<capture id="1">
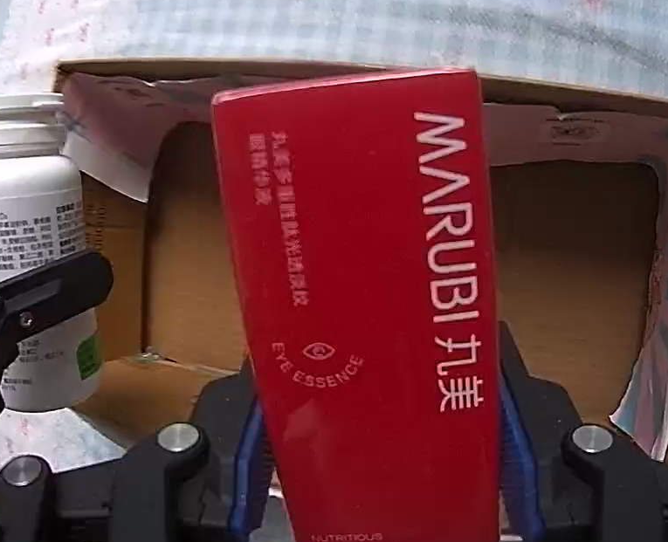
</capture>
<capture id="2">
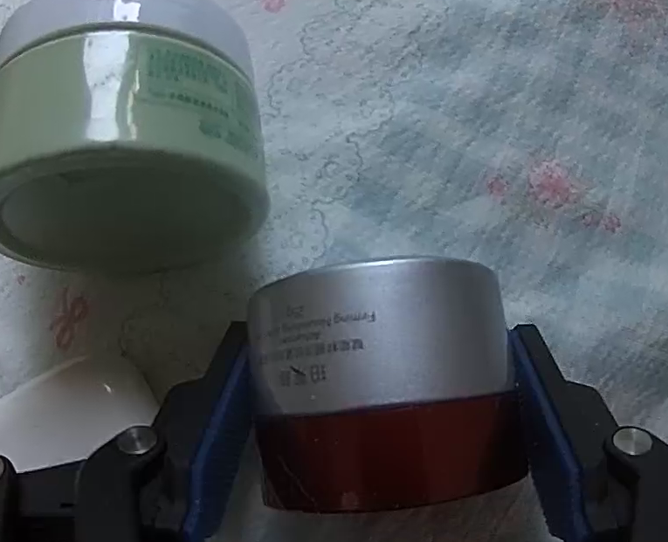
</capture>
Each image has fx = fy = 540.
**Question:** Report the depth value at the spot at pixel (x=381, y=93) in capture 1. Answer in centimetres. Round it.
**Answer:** About 7 centimeters

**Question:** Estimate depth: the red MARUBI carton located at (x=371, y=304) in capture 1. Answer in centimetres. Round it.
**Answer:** About 8 centimeters

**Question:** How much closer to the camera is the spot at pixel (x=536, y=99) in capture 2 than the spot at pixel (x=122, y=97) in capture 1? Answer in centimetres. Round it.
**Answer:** 13 centimeters

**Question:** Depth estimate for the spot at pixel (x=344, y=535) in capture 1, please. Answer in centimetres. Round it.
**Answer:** About 10 centimeters

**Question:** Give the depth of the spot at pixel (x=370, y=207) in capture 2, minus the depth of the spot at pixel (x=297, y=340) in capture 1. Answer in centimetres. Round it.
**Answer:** 5 centimeters

